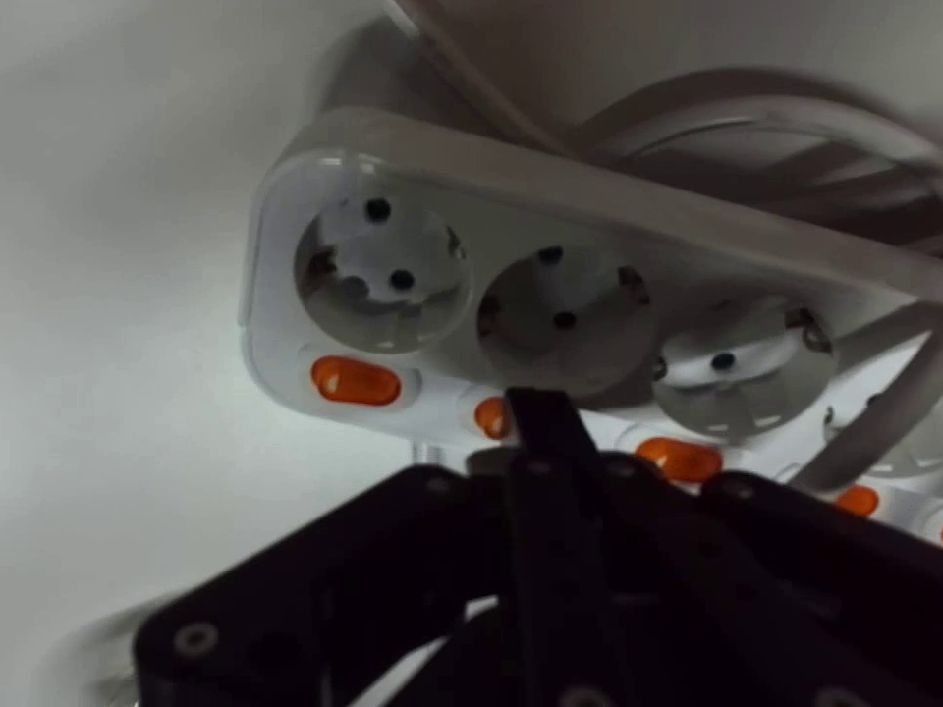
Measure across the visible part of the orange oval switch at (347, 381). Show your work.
Real size ≈ 2.2 cm
Endpoints: (311, 375), (401, 390)
Size in pixels = sqrt((401 - 311)^2 + (390 - 375)^2) = 91 px
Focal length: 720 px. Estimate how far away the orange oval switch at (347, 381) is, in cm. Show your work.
Depth = focal length * real size / size in pixels = 720 * 2.2 / 91 = 17.4 cm
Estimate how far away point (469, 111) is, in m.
0.199
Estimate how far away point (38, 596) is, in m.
0.271
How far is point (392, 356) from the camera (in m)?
0.168
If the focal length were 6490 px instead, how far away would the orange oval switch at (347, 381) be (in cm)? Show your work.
Depth = focal length * real size / size in pixels = 6490 * 2.2 / 91 = 156.9 cm
